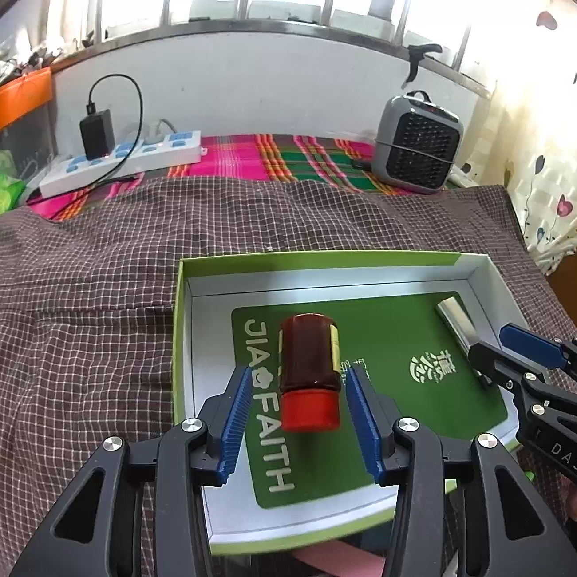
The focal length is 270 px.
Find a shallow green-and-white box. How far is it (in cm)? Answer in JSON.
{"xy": [183, 337], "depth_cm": 12.8}
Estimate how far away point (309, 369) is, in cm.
11.9
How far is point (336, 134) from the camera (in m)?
0.446
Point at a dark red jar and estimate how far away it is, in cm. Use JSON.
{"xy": [309, 355], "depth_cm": 12.2}
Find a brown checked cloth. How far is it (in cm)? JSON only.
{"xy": [76, 311], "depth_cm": 14.6}
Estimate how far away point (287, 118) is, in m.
0.415
